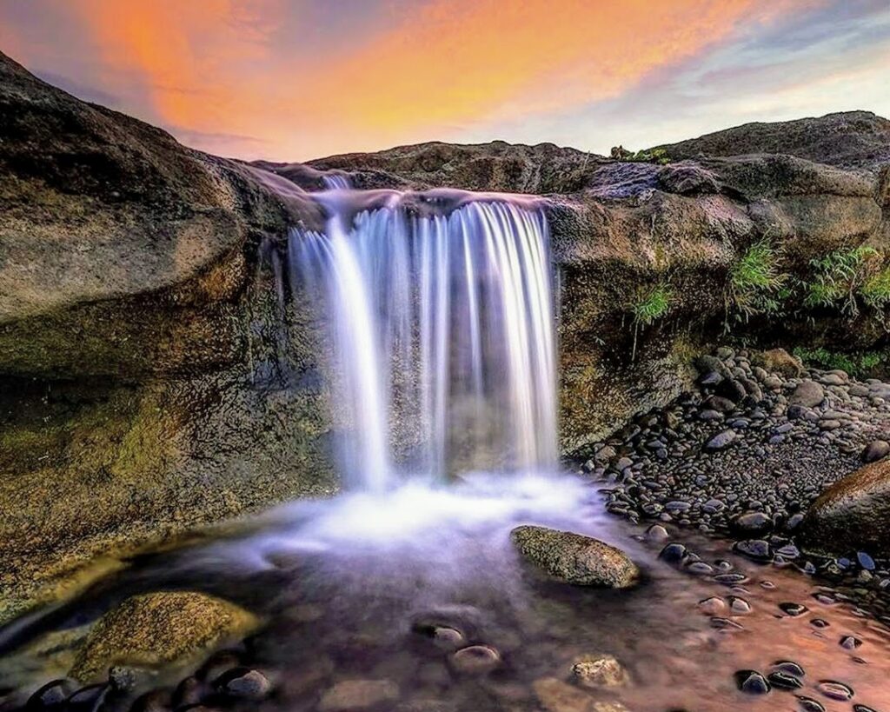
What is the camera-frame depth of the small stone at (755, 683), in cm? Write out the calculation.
Opposite edges: (736, 682), (769, 682)
True span parallel to the image plane ≈ 16.5 cm
Span in the image = 769 - 736 = 33 px
Focal length ≈ 540 px
Distance = focal length × true span / span in the image = 540 × 16.5 / 33 = 270.0 cm
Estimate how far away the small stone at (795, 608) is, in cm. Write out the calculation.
Opposite edges: (778, 605), (808, 611)
True span parallel to the image plane ≈ 19.0 cm
Span in the image = √((808 - 778)² + (611 - 605)²) = 31 px
Distance = focal length × true span / span in the image = 540 × 19.0 / 31 = 331.0 cm
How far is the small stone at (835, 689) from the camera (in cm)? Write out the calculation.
Opposite edges: (817, 685), (853, 694)
True span parallel to the image plane ≈ 18.2 cm
Span in the image = √((853 - 817)² + (694 - 685)²) = 37 px
Distance = focal length × true span / span in the image = 540 × 18.2 / 37 = 265.6 cm
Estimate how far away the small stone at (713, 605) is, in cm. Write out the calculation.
Opposite edges: (698, 605), (727, 605)
True span parallel to the image plane ≈ 18.3 cm
Span in the image = 727 - 698 = 29 px
Distance = focal length × true span / span in the image = 540 × 18.3 / 29 = 340.8 cm
